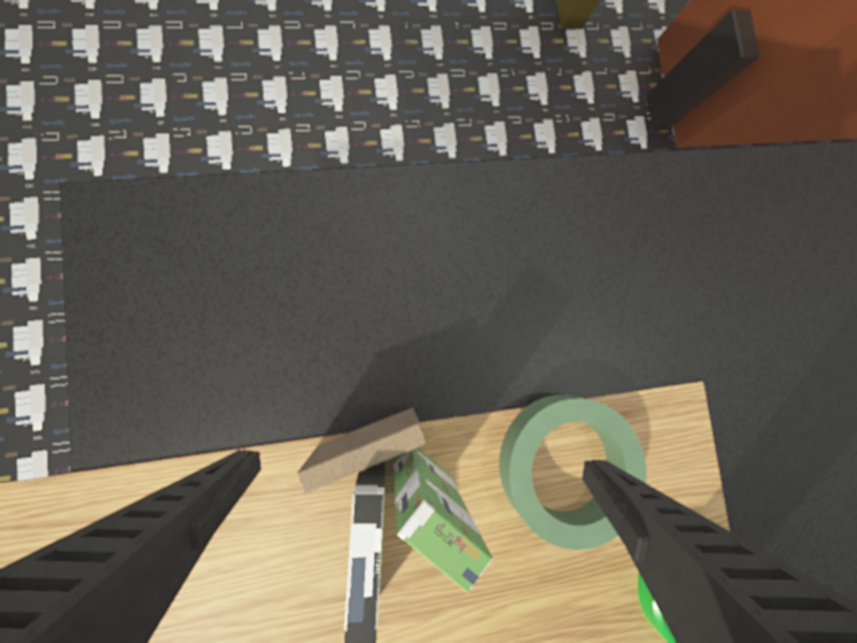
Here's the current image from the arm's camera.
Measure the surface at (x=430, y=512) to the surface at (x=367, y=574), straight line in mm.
67
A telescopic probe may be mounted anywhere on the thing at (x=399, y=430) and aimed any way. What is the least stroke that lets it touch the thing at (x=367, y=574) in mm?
4
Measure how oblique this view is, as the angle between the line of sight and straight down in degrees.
9
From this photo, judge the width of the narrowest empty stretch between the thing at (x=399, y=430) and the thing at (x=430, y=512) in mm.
8
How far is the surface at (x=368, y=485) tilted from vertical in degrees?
1
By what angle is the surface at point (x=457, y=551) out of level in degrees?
0
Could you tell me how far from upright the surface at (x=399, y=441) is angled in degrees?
89
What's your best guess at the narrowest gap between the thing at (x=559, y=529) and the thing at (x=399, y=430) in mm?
70
